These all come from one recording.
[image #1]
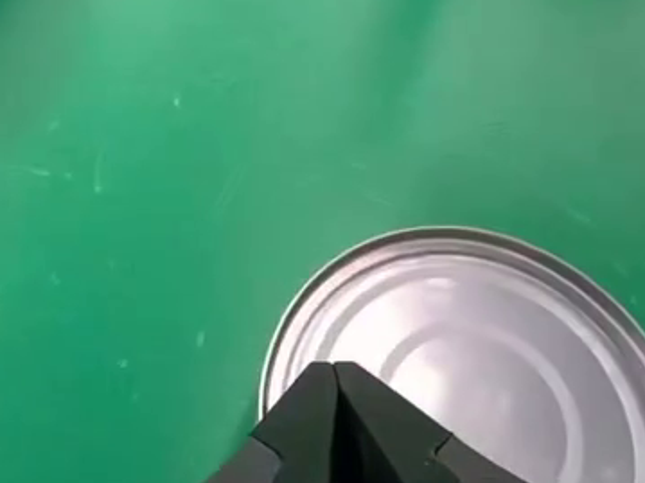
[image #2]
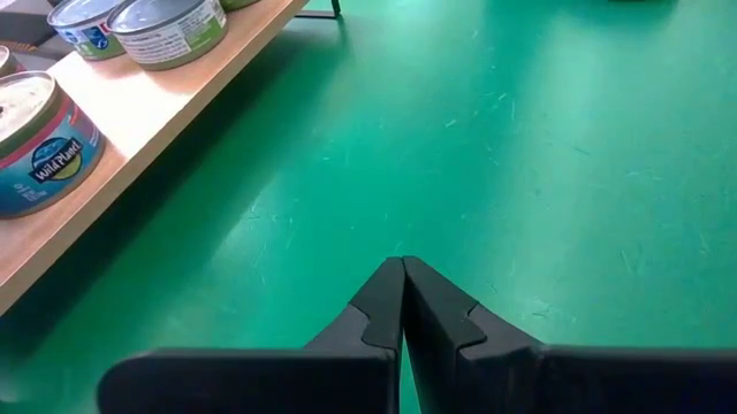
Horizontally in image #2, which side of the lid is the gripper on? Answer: Right.
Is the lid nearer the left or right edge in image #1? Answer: Right.
